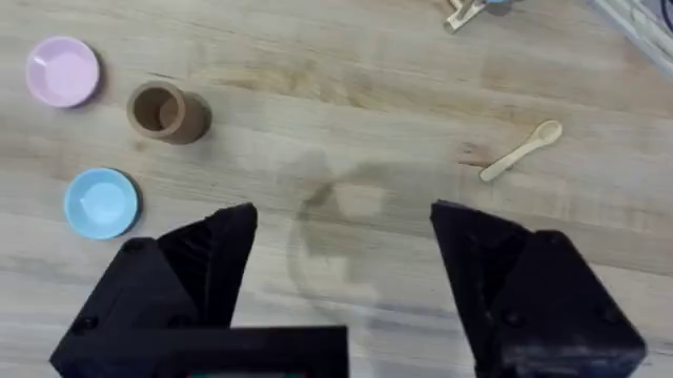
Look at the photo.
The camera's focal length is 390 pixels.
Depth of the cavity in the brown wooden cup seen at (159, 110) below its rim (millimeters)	45 millimeters
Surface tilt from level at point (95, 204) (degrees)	1 deg
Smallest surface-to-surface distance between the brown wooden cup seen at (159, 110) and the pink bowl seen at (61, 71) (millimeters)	72 millimeters
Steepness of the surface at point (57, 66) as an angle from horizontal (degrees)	1 deg
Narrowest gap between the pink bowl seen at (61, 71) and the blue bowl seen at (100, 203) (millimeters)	72 millimeters
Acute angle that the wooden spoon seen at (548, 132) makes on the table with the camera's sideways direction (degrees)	38 deg
